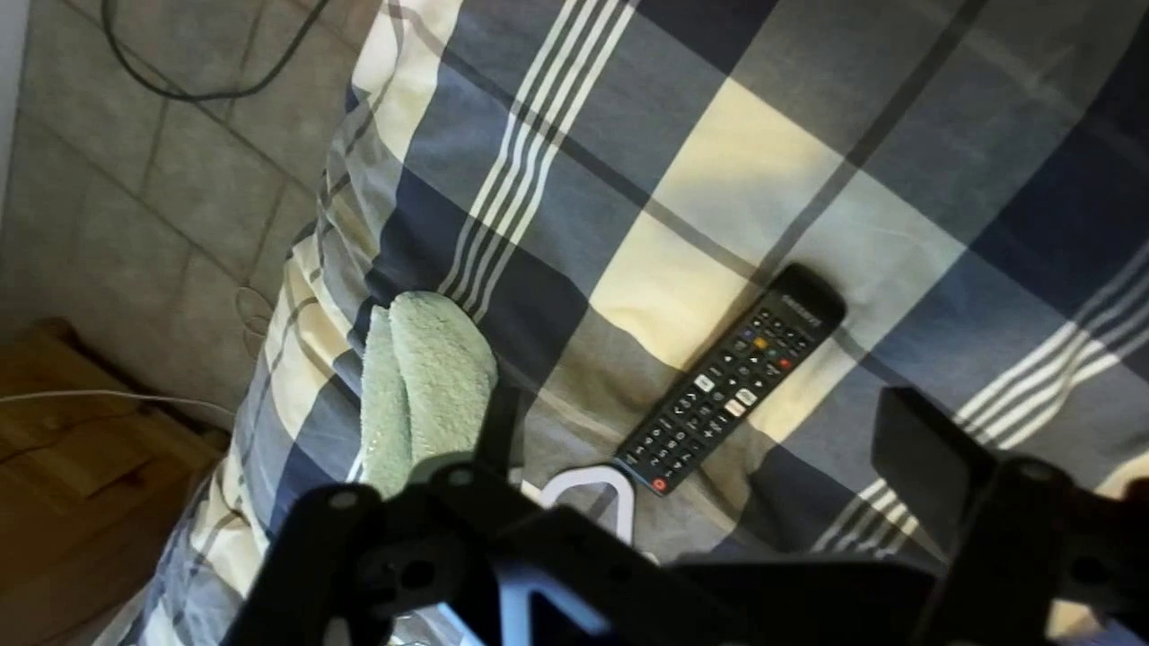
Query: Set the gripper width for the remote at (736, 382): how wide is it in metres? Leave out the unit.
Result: 0.043
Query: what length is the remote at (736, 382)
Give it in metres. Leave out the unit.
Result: 0.174
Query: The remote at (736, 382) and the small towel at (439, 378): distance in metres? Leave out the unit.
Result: 0.191
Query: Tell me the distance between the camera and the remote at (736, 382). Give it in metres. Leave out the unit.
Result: 0.384
